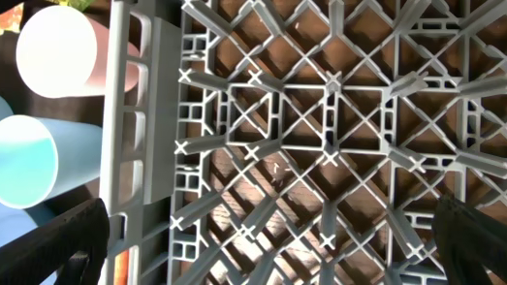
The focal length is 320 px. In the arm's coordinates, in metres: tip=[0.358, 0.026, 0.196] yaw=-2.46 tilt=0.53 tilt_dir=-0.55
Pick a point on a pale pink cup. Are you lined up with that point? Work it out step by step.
Pale pink cup: at (61, 50)
Spot straight below the gripper: (315, 163)
Error right in the image ~ -0.202 m
Error up in the image ~ 0.093 m
Image right, in the arm's axes = (cos(yaw), sin(yaw)) = (cos(-2.46), sin(-2.46)) = (-0.777, -0.630)
Image up, in the arm's axes = (-sin(yaw), cos(yaw)) = (0.630, -0.777)
Move = error right * image right + error up * image up = -0.202 * (-0.777, -0.630) + 0.093 * (0.630, -0.777) = (0.216, 0.055) m
New position = tip + move = (0.358, 0.026) + (0.216, 0.055) = (0.574, 0.081) m
Length of the move = sqrt(0.216**2 + 0.055**2) = 0.223 m
Lined up (within 0.02 m)? 0.223 >= 0.02, so no
